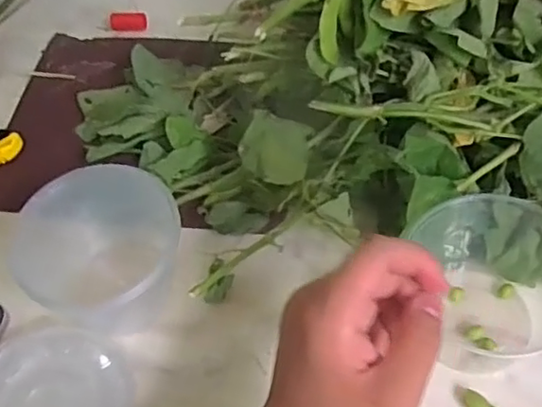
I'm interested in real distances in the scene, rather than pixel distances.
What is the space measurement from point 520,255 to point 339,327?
217 millimetres

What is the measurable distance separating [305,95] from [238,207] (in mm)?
108

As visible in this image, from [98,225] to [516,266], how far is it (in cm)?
31.1

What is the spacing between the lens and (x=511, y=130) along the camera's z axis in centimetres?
40.1

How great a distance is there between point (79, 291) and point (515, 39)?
36.1cm

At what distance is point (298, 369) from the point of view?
274 mm

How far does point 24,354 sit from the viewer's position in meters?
0.43

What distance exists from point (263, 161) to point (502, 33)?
17.9cm

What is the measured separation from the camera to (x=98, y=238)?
475mm

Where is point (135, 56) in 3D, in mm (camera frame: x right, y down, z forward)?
(-121, -129, 563)

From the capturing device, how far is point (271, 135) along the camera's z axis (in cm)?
42.8

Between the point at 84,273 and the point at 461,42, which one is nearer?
the point at 461,42

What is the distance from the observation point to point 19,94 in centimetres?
62.4

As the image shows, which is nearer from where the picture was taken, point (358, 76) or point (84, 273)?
point (358, 76)

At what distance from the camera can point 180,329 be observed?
17.08 inches

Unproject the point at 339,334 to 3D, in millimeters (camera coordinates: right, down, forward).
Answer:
(30, 58, 263)

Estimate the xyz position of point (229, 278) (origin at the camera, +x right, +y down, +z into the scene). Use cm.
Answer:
(-3.0, 5.6, 44.1)

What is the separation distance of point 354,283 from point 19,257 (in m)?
0.27

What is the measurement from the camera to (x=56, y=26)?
0.70 m

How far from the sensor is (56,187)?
17.14 inches
